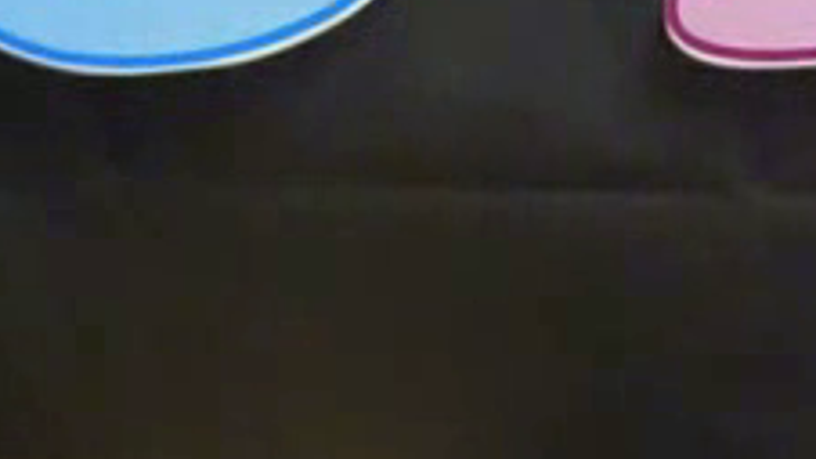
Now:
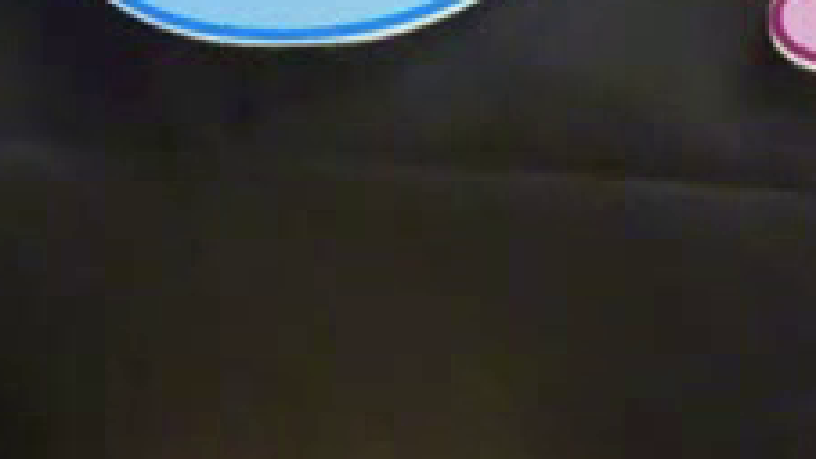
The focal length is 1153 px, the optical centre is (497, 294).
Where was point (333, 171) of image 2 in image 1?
[223, 198]
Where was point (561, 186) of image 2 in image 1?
[458, 200]
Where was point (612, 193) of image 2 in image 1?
[512, 205]
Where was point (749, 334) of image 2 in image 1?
[669, 345]
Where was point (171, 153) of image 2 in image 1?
[59, 188]
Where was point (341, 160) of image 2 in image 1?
[229, 186]
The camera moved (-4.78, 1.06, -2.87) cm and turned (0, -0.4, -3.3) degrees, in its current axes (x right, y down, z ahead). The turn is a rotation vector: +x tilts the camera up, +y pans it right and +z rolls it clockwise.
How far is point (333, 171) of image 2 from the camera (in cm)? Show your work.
In image 1: (223, 198)
Lens distortion: too large to triangulate
Depth by eye ≈ 62.7 cm
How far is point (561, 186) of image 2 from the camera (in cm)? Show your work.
In image 1: (458, 200)
Lens distortion: too large to triangulate
Depth by eye ≈ 62.4 cm
